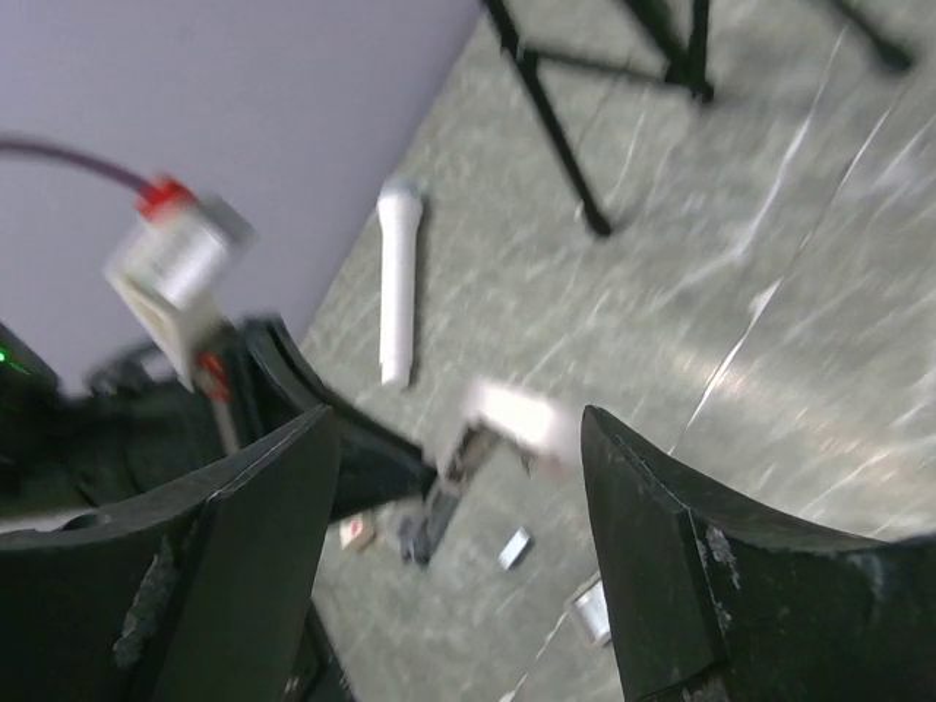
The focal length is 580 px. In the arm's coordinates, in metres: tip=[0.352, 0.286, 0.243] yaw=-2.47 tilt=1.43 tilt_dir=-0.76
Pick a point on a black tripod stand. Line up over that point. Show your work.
Black tripod stand: pixel (688, 57)
Going straight down, the gripper lands at: (775, 541)
Offset right in the image ≈ 0.033 m (as if seen from straight overhead; perspective puts the point's pixel left of the landing spot)
Offset up in the image ≈ 0.300 m
Image right, in the arm's axes = (cos(yaw), sin(yaw)) = (cos(-2.47), sin(-2.47)) = (-0.783, -0.622)
Image up, in the arm's axes = (-sin(yaw), cos(yaw)) = (0.622, -0.783)
Move = offset right · image right + offset up · image up = 0.033 · (-0.783, -0.622) + 0.300 · (0.622, -0.783) = (0.161, -0.255) m
New position = tip + move = (0.352, 0.286) + (0.161, -0.255) = (0.513, 0.031) m
Distance to move = √(0.161² + (-0.255)²) = 0.302 m
Lined up before the move (within 0.02 m)? 0.302 ≥ 0.02, so no
